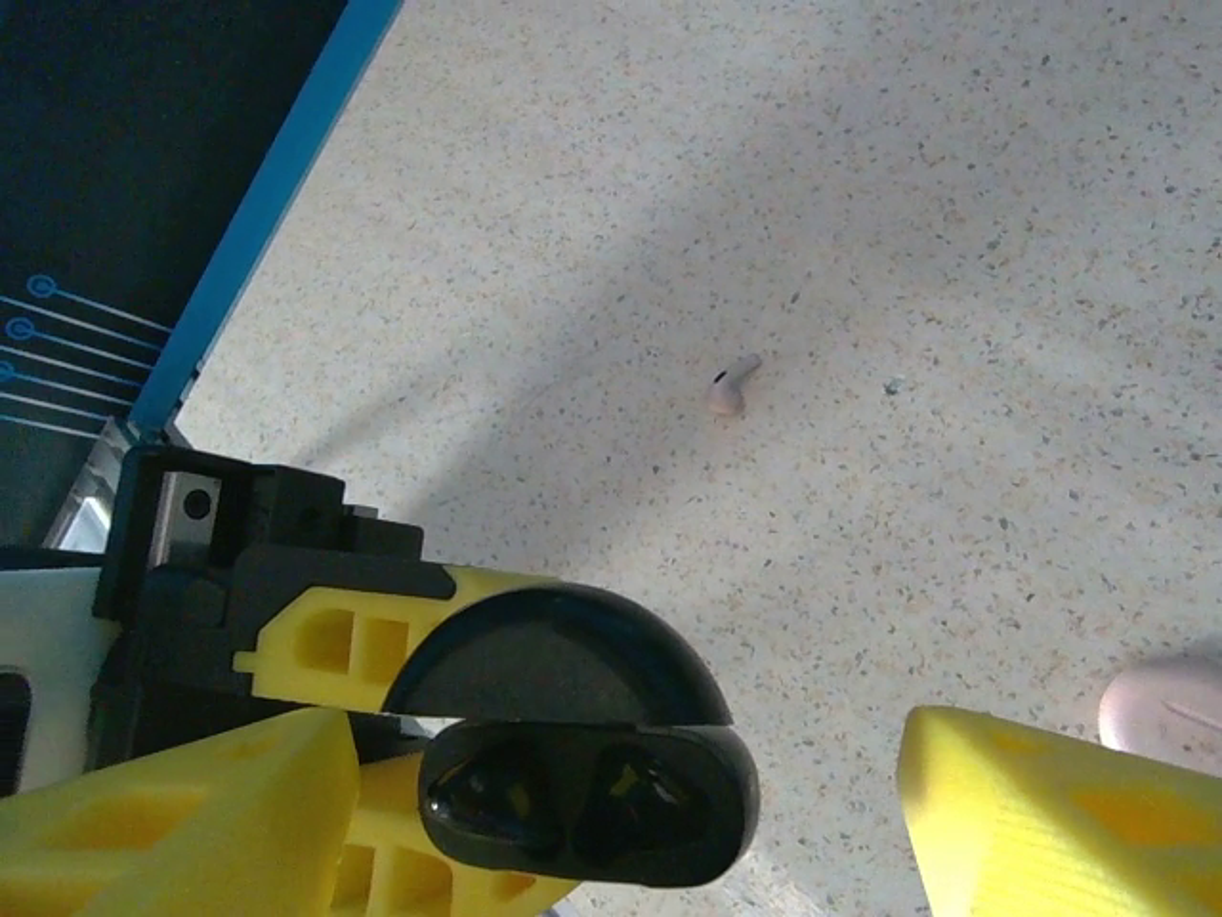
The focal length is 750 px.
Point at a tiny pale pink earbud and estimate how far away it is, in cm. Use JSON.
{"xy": [730, 386], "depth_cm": 35.0}
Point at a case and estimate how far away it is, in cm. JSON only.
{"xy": [573, 793], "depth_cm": 9.9}
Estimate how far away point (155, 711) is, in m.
0.132
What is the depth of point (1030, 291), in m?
0.304
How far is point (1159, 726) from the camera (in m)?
0.242
